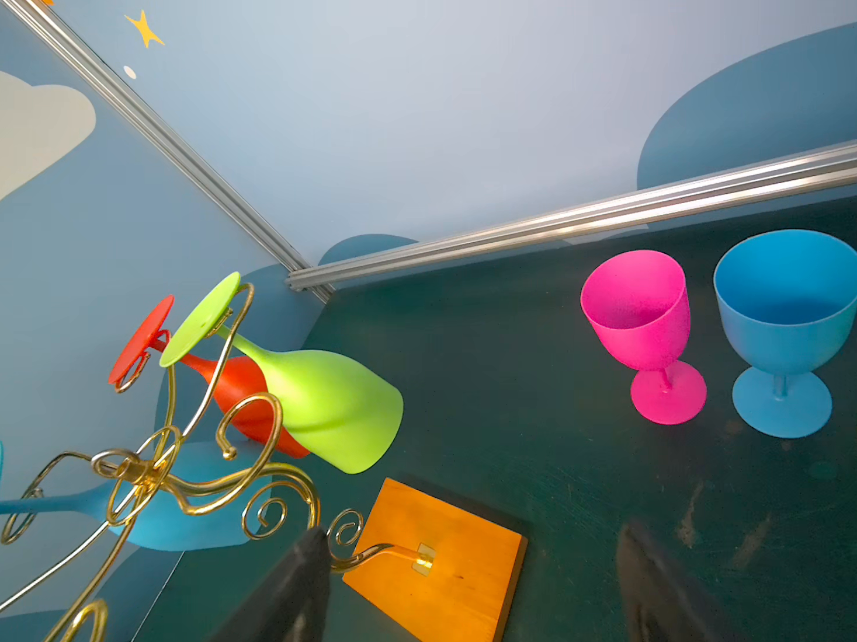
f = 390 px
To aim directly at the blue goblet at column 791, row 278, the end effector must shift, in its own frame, down.
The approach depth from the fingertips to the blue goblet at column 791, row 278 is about 22.6 centimeters.
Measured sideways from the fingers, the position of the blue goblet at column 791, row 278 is 26.0 centimeters to the right.
